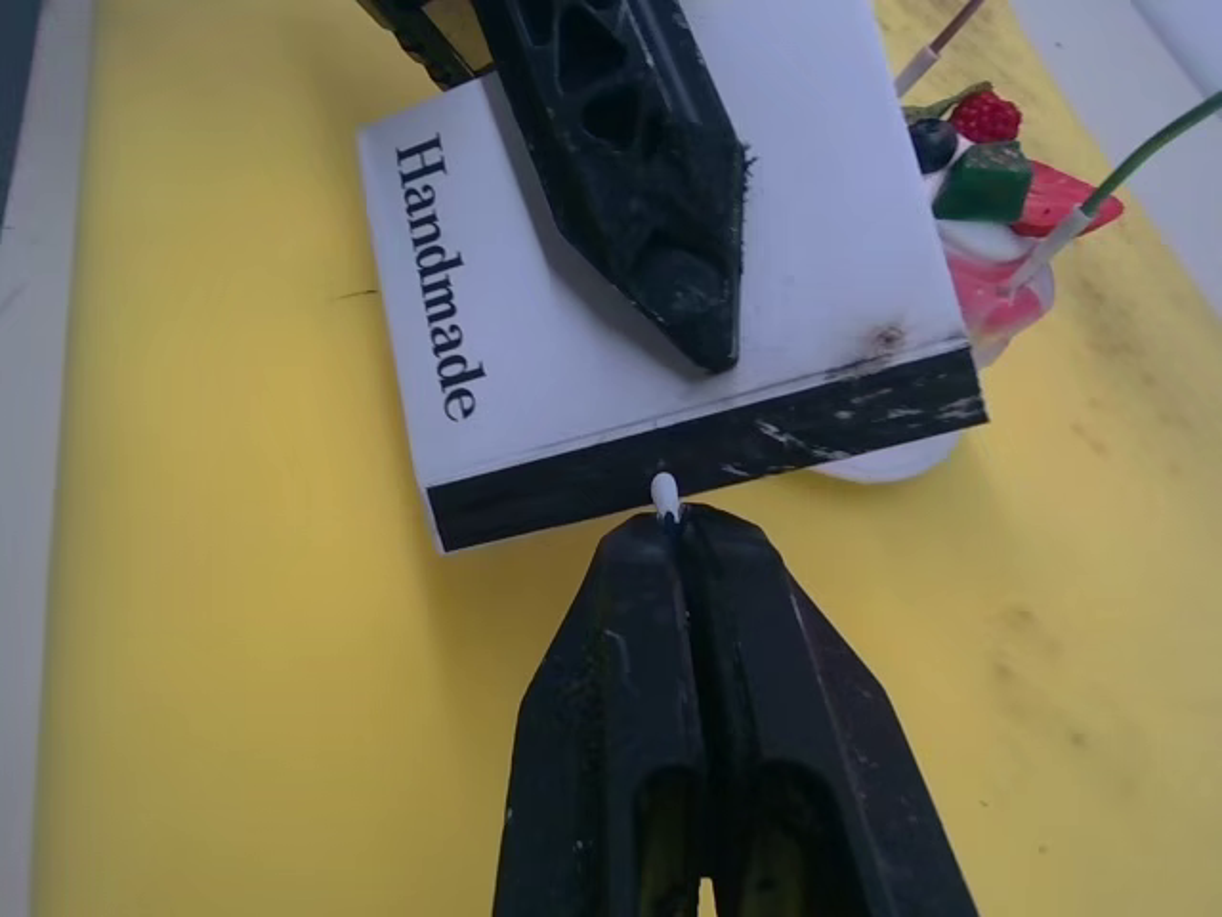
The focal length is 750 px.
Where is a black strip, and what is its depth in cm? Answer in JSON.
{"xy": [709, 455], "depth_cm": 10.9}
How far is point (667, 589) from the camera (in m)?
0.075
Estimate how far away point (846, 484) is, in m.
0.234
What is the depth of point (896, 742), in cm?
6.4
